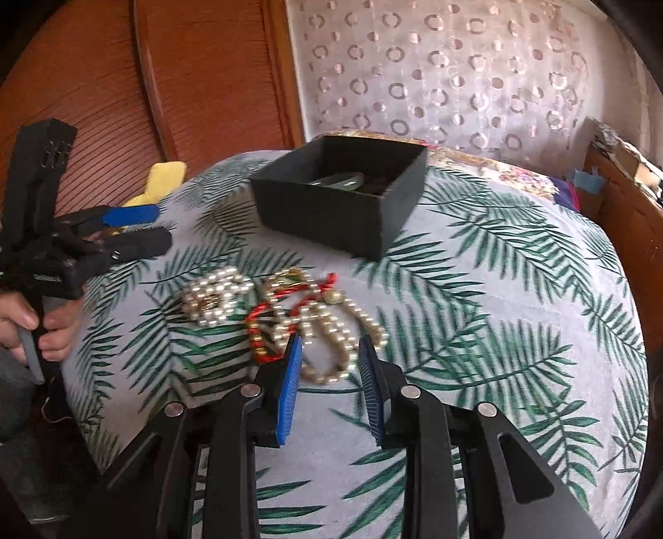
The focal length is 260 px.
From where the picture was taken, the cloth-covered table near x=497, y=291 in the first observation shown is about 15.7 cm away.
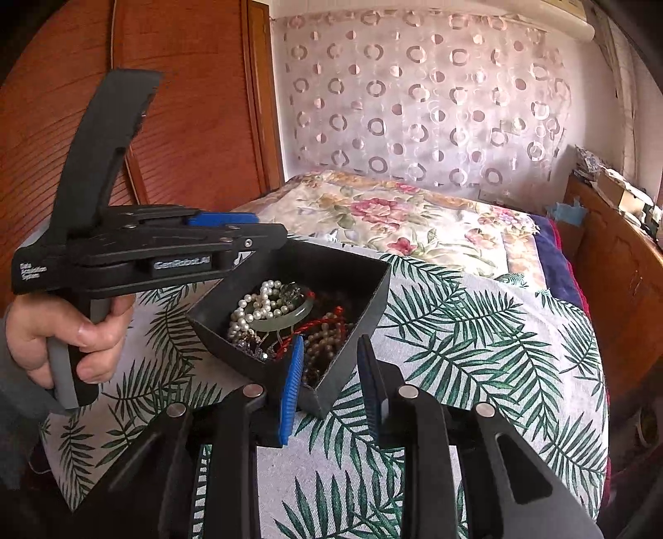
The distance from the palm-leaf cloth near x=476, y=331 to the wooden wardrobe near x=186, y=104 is 115.6 cm.
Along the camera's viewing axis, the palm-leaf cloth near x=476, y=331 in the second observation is 21.4 cm out.
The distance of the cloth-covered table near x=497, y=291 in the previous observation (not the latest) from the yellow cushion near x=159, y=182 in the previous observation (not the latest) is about 73.3 cm.
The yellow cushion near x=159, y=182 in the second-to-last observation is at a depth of 53.0 cm.
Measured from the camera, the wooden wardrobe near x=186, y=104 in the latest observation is 72.0 cm away.
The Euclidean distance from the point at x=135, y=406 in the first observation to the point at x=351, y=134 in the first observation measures 147.6 cm.
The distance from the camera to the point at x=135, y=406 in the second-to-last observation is 12.3 cm.
